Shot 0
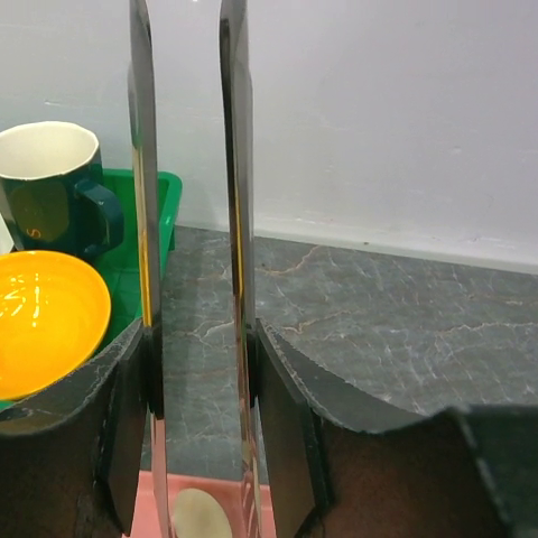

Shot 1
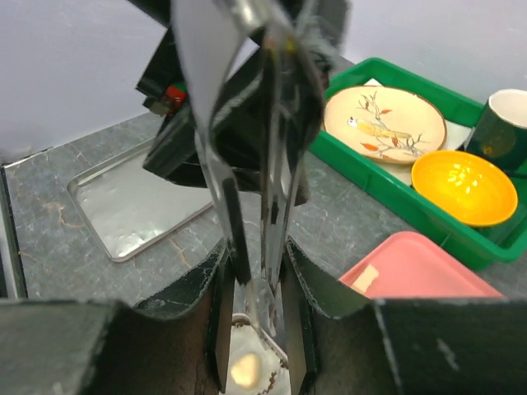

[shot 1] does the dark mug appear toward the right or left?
right

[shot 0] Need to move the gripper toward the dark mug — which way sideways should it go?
left

